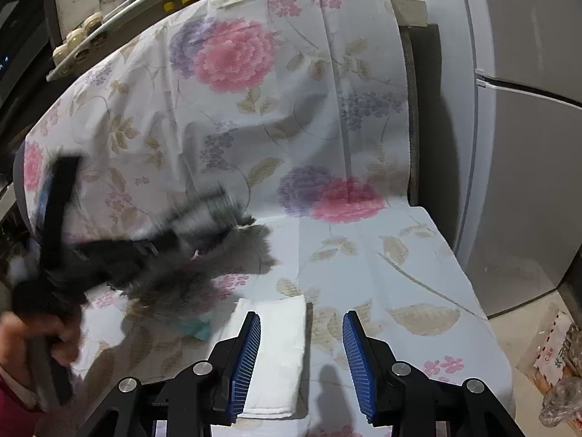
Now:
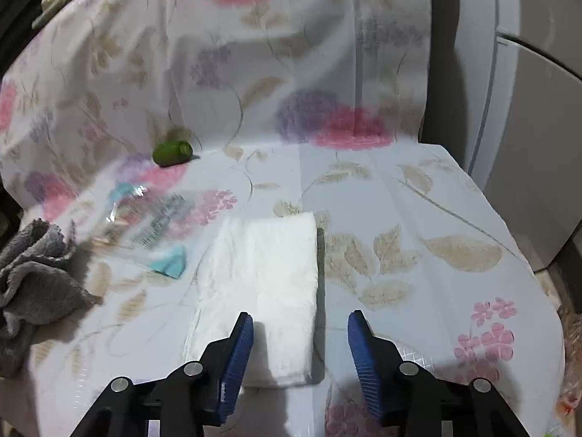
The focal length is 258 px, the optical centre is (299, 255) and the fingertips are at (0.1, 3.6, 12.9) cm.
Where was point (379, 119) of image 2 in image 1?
[369, 186]
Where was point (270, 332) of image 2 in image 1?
[267, 384]
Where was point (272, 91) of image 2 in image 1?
[273, 171]
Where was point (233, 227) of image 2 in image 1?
[244, 306]
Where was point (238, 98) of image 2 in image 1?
[245, 178]
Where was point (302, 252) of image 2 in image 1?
[293, 326]
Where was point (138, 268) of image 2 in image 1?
[173, 332]
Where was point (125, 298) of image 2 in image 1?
[165, 356]
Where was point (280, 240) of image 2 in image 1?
[277, 317]
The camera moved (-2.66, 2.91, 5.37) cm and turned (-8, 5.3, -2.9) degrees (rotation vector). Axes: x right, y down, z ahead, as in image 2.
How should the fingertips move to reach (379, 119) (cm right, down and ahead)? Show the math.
Same point in image 1: (369, 186)
Lens distortion: too large to triangulate
Depth: about 26.9 cm
Right of the camera: about 9.6 cm
Down from the camera: about -16.4 cm
Offset = (right, down, depth) - fingertips = (9.6, -16.4, 26.9) - (0.1, 3.6, 12.9) = (9.5, -20.0, 14.0) cm
If I closed now, would that point be between the fingertips? no
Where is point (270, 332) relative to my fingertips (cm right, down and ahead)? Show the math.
Same point in image 1: (267, 384)
Lens distortion: too large to triangulate
Depth: about 12.0 cm
Right of the camera = (x - centre x) * depth / focal length = (270 - 299) * 12.0 / 258 = -1.3 cm
Down from the camera = (y - centre y) * depth / focal length = (332 - 255) * 12.0 / 258 = 3.6 cm
Offset = (right, down, depth) - fingertips = (-1.3, 3.6, 12.0) - (0.1, 3.6, 12.9) = (-1.4, 0.0, -0.9) cm
If I closed now, would that point be between the fingertips? yes
